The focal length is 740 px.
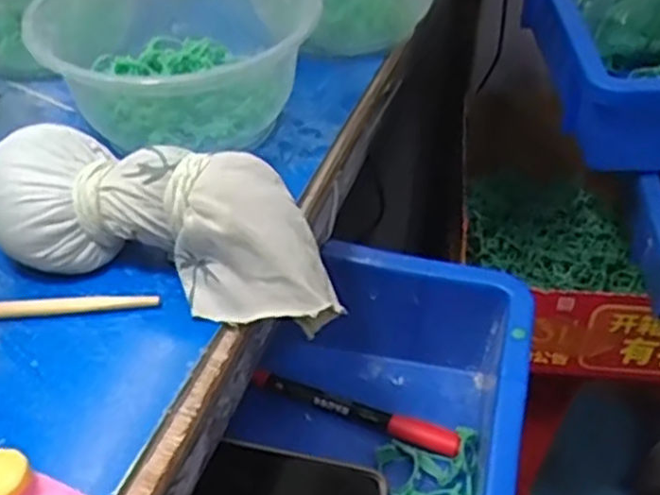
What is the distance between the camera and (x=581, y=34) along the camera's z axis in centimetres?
54.1

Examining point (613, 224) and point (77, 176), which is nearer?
point (77, 176)

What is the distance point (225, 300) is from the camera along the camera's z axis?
283 mm

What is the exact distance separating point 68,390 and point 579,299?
428mm

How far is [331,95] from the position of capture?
0.41m

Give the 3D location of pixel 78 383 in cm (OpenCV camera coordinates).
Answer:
(-9.2, 4.9, 26.0)

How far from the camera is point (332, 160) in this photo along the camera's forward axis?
1.234 ft

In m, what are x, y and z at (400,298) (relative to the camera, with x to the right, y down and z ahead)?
(0.039, 0.029, 0.413)

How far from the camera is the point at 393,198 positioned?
1.07 meters

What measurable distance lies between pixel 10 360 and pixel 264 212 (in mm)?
111

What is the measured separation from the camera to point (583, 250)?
2.261ft

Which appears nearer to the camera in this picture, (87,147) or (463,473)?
(87,147)

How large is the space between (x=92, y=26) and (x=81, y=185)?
0.468ft

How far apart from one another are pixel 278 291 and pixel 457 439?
0.551ft

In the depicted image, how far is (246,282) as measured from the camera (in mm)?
282

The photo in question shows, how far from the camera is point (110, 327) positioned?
0.921 ft

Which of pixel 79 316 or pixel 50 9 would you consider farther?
pixel 50 9

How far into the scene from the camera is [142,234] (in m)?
0.29

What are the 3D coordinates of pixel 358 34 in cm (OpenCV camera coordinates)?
(1.6, -12.0, 43.4)

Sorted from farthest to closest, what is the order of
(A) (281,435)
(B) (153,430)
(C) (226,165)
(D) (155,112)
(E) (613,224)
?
(E) (613,224), (A) (281,435), (D) (155,112), (C) (226,165), (B) (153,430)

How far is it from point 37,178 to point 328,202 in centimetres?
15.2

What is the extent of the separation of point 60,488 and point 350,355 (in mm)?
240

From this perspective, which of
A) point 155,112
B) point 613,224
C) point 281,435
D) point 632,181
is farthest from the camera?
point 613,224
